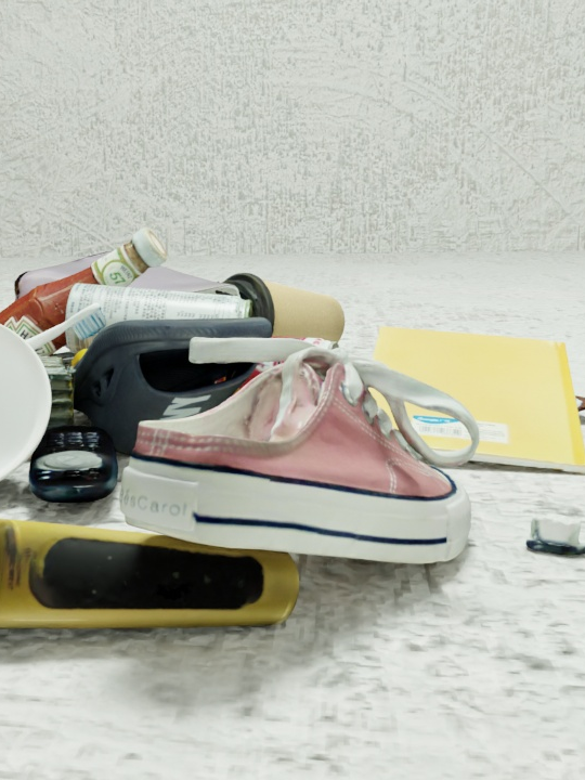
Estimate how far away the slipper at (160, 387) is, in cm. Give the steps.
Edge pixels: (88, 421), (269, 321)
Actual size across the view ~ 14.6 cm
Size in the image = sqrt((269 - 88)**2 + (421 - 321)**2) = 207 px
Focal length ~ 990 px
Depth = focal length * actual size / size in the image = 990 * 14.6 / 207 = 69.8 cm
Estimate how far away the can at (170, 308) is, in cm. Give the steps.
Edge pixels: (65, 339), (251, 302)
Actual size across the view ~ 15.3 cm
Size in the image = sqrt((251 - 65)**2 + (339 - 302)**2) = 190 px
Depth = focal length * actual size / size in the image = 990 * 15.3 / 190 = 79.7 cm
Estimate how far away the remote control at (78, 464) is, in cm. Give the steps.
Edge pixels: (29, 464), (117, 464)
Actual size across the view ~ 5.3 cm
Size in the image = 117 - 29 = 88 px
Depth = focal length * actual size / size in the image = 990 * 5.3 / 88 = 59.6 cm
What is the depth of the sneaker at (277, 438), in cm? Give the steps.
Edge pixels: (121, 476), (471, 508)
Actual size across the view ~ 15.7 cm
Size in the image = sqrt((471 - 121)**2 + (508 - 476)**2) = 351 px
Depth = focal length * actual size / size in the image = 990 * 15.7 / 351 = 44.3 cm
